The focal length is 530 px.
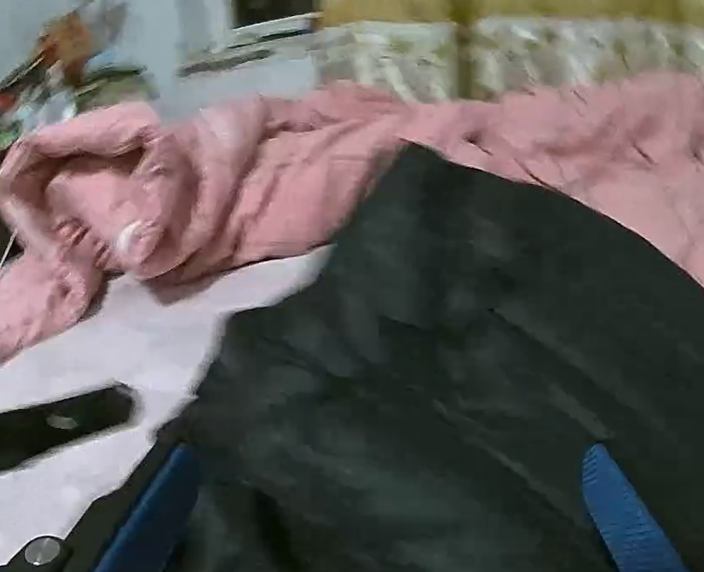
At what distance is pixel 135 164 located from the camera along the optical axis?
0.622 metres

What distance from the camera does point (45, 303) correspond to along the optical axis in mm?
585

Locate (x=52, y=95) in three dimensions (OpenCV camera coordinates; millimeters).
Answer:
(-958, -603, 1387)

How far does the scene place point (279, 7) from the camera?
1550 millimetres

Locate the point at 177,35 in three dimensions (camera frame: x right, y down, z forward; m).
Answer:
(-0.598, -0.841, 1.555)

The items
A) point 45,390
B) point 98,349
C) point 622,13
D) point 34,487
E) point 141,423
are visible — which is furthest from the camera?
point 622,13

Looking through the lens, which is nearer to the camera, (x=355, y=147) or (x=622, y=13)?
(x=355, y=147)

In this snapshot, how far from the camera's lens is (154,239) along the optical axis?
582 mm

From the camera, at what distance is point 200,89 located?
62.51 inches

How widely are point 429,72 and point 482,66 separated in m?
0.131

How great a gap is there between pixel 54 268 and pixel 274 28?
117.4cm

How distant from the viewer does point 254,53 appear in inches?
58.28

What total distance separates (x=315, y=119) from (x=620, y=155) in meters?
0.529

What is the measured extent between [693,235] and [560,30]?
74.2 cm

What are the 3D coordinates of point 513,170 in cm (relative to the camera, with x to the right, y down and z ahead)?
(22.3, -16.2, 69.5)

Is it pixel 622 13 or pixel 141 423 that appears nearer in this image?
pixel 141 423

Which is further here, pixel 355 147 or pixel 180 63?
pixel 180 63

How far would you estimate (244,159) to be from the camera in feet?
2.447

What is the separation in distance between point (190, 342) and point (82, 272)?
230 millimetres

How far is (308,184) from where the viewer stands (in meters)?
0.703

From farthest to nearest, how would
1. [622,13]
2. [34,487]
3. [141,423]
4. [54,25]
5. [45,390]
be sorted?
[54,25] > [622,13] > [45,390] > [141,423] > [34,487]

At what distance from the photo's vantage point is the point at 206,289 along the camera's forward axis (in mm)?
652

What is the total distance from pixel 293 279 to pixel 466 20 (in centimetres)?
85.4
